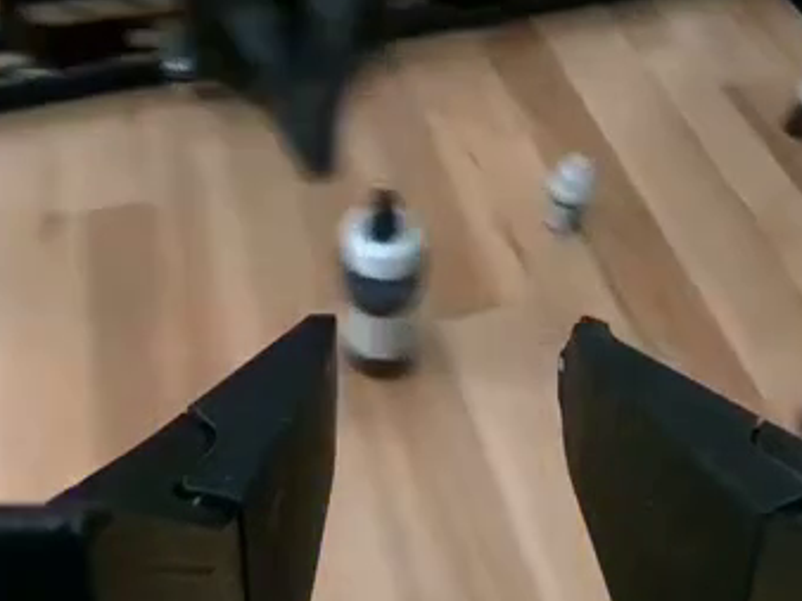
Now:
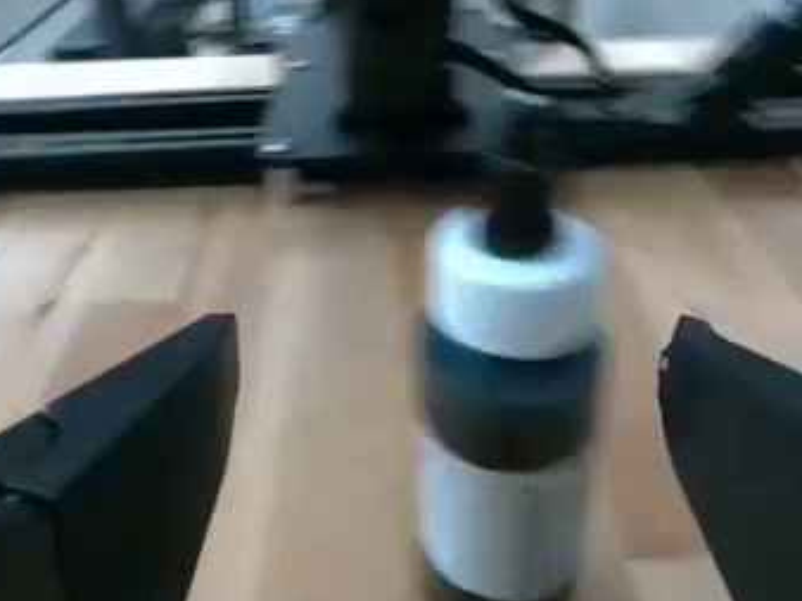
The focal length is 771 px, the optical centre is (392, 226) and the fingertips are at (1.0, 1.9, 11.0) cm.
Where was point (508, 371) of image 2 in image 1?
[391, 288]
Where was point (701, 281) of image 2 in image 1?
[477, 134]
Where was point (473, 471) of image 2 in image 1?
[374, 318]
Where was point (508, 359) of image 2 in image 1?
[391, 284]
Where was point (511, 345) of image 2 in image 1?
[393, 280]
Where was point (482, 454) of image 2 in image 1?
[379, 313]
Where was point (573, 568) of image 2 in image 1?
[415, 335]
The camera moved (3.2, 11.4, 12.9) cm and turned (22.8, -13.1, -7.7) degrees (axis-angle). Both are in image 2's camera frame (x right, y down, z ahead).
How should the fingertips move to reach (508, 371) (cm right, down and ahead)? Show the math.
In image 1: (391, 288)
Lens distortion: small
Without the rotation = (391, 288) rotated by (-22.8, 13.1, 7.7) degrees = (551, 645)
Shift in y = 645 − 371 = 274 px
Pixels from centre = 645 − 226 = 419 px
Depth = (focal length × move down − pixels from centre × move ahead) ÷ shift = (771 × 11.4 − 419 × 12.9) ÷ 274 = (8789.4 − 5405.1) ÷ 274 = 3384.3 ÷ 274 = 12.4 cm
Right of the camera = (x − centre x) × depth ÷ focal length = (508 − 392) × 12.4 ÷ 771 = 1.9 cm
Down from the camera = (y − centre y) × depth ÷ focal length = (371 − 226) × 12.4 ÷ 771 = 2.3 cm
From the fingertips = (right, down, depth) − fingertips = (1.9, 2.3, 12.4) − (1.0, 1.9, 11.0) = (0.9, 0.4, 1.4) cm
If I closed now, would that point be between the fingertips? maybe
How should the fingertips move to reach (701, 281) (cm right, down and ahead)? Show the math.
In image 1: (477, 134)
Lens distortion: small
Without the rotation = (477, 134) rotated by (-22.8, 13.1, 7.7) degrees = (663, 478)
Shift in y = 478 − 281 = 197 px
Pixels from centre = 478 − 226 = 252 px
Depth = (focal length × move down − pixels from centre × move ahead) ÷ shift = (771 × 11.4 − 252 × 12.9) ÷ 197 = (8789.4 − 3250.8) ÷ 197 = 5538.6 ÷ 197 = 28.1 cm
Right of the camera = (x − centre x) × depth ÷ focal length = (701 − 392) × 28.1 ÷ 771 = 11.3 cm
Down from the camera = (y − centre y) × depth ÷ focal length = (281 − 226) × 28.1 ÷ 771 = 2.0 cm
From the fingertips = (right, down, depth) − fingertips = (11.3, 2.0, 28.1) − (1.0, 1.9, 11.0) = (10.3, 0.1, 17.1) cm
If I closed now, would that point be between the fingertips? no
